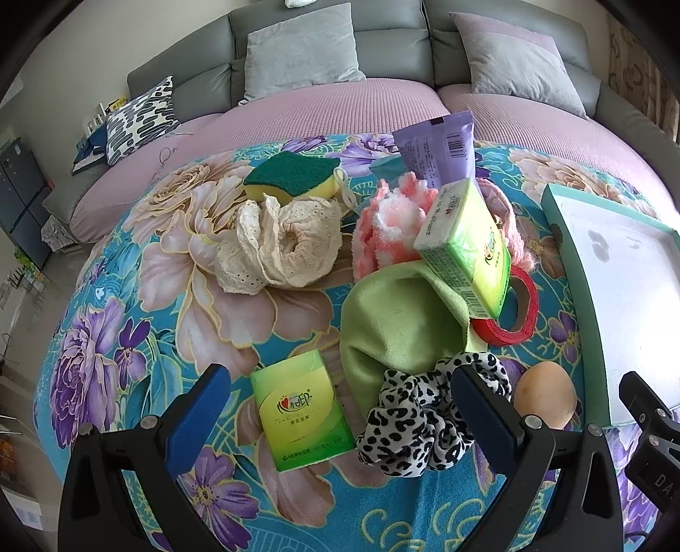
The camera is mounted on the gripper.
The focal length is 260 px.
**Question:** From this vantage point, how far off is the spot at x=222, y=419?
a. 149 millimeters b. 99 millimeters
**Answer:** a. 149 millimeters

**Question:** Which object lies further away from the lens, the spot at x=197, y=405 or the spot at x=225, y=289?
a. the spot at x=225, y=289 b. the spot at x=197, y=405
**Answer:** a. the spot at x=225, y=289

**Question:** How far apart, point to point, are the spot at x=197, y=405 and the spot at x=225, y=289?
a. 90 millimeters b. 136 millimeters c. 60 millimeters
**Answer:** b. 136 millimeters

**Question:** Please tell me the depth of the spot at x=485, y=349 as seen from the camera.
a. 145 millimeters b. 256 millimeters
**Answer:** a. 145 millimeters

**Question:** Tell me how far into the scene the spot at x=369, y=477 sits, measured from the camera.
a. 30 millimeters b. 237 millimeters c. 119 millimeters d. 60 millimeters
**Answer:** c. 119 millimeters

**Question:** At what distance from the camera does the spot at x=332, y=94 appear?
a. 114 millimeters b. 490 millimeters c. 236 millimeters
**Answer:** b. 490 millimeters

**Question:** What's the length of the vector from the spot at x=485, y=349 to the spot at x=332, y=94?
a. 623 millimeters b. 1276 millimeters c. 305 millimeters d. 149 millimeters
**Answer:** a. 623 millimeters

